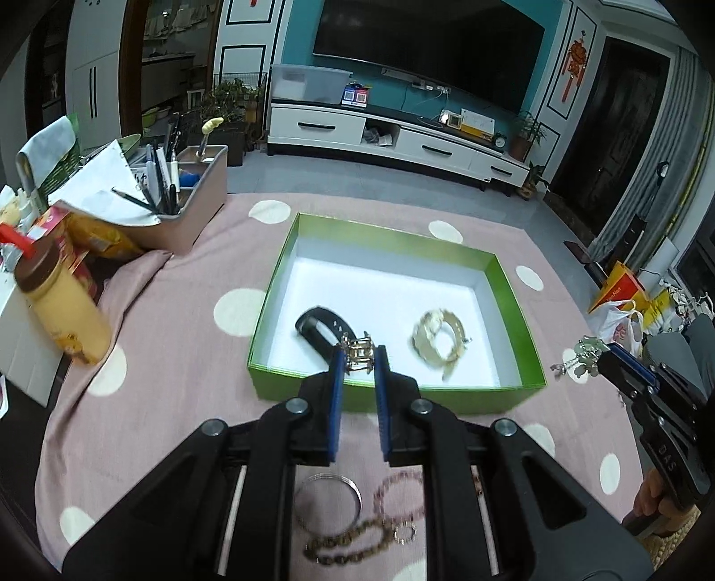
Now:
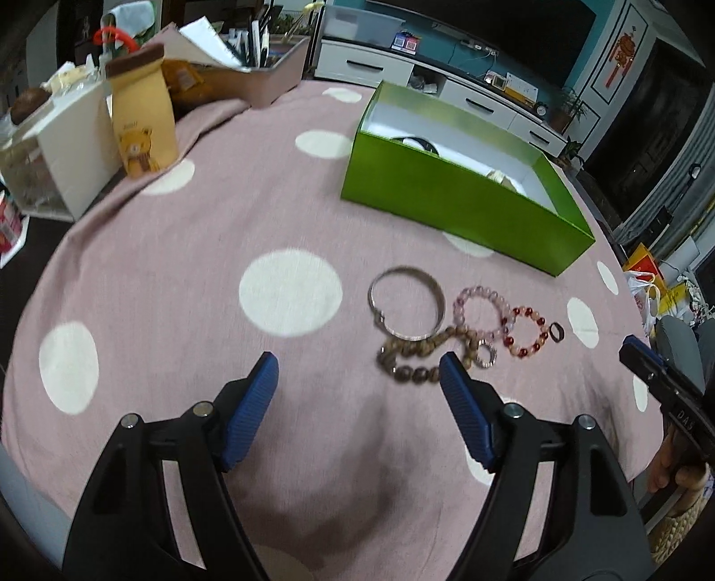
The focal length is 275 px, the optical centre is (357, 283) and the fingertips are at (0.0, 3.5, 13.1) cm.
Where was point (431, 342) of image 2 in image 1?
[348, 536]
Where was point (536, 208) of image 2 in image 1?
[472, 393]
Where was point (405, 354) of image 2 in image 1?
[327, 546]
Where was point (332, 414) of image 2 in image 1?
out of view
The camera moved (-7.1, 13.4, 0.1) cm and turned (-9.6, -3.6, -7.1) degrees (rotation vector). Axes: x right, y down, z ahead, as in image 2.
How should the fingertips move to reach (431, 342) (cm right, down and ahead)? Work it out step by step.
In image 1: (348, 536)
Lens distortion: too large to triangulate
Estimated depth ~ 18.1 cm
Right of the camera ~ 5.0 cm
Down from the camera ~ 4.0 cm
From the fingertips = (right, down, depth) - fingertips = (5.0, 4.0, 18.1) - (0.0, 3.5, 13.1) = (5.0, 0.5, 5.0) cm
Between the fingers? no
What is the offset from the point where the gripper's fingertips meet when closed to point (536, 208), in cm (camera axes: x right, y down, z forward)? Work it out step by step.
In image 1: (472, 393)
Lens distortion: too large to triangulate
Estimated depth ~ 20.5 cm
Right of the camera ~ 16.3 cm
Down from the camera ~ -6.8 cm
From the fingertips = (right, down, depth) - fingertips = (16.3, -6.8, 20.5) - (0.0, 3.5, 13.1) = (16.3, -10.3, 7.4) cm
Between the fingers? no
